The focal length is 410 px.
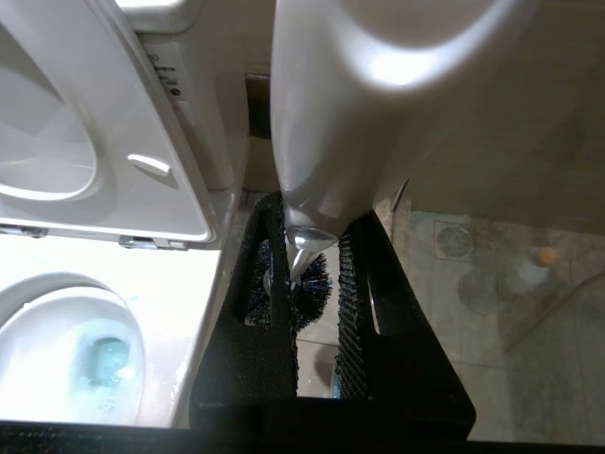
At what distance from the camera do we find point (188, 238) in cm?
52.2

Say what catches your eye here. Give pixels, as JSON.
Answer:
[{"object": "bristles", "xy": [302, 294]}]

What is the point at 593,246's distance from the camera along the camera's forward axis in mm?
1029

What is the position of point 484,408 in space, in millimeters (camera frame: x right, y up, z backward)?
(370, -370, -856)

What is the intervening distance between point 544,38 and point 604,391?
0.72 metres

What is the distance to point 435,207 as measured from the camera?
0.98 meters

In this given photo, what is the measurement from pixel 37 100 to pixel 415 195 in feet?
2.52

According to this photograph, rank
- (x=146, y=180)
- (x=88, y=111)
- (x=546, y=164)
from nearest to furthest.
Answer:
(x=88, y=111) < (x=146, y=180) < (x=546, y=164)

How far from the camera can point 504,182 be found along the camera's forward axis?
873 millimetres

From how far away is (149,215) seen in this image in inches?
19.28

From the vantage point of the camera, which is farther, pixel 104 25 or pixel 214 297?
pixel 214 297

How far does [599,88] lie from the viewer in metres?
0.64

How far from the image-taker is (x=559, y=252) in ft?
3.33

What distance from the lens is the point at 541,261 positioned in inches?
39.52

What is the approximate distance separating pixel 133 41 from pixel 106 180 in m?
0.18

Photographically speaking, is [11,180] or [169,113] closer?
[169,113]

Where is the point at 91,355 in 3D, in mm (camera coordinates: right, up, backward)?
(-367, -223, -675)

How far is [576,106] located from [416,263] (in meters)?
0.45
